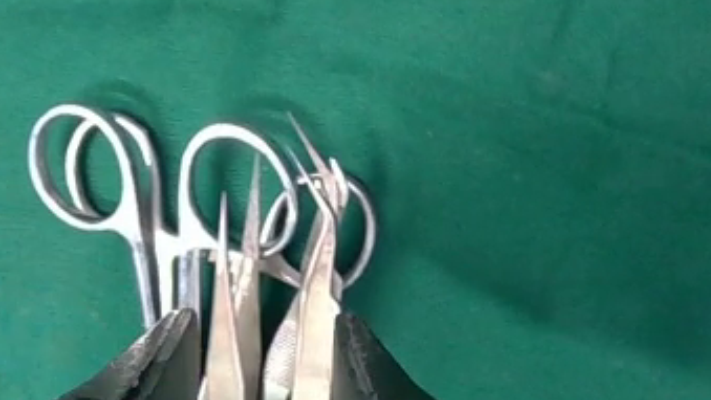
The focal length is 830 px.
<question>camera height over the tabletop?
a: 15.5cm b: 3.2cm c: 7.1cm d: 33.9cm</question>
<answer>a</answer>
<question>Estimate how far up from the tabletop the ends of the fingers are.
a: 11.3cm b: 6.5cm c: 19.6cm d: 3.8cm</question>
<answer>d</answer>
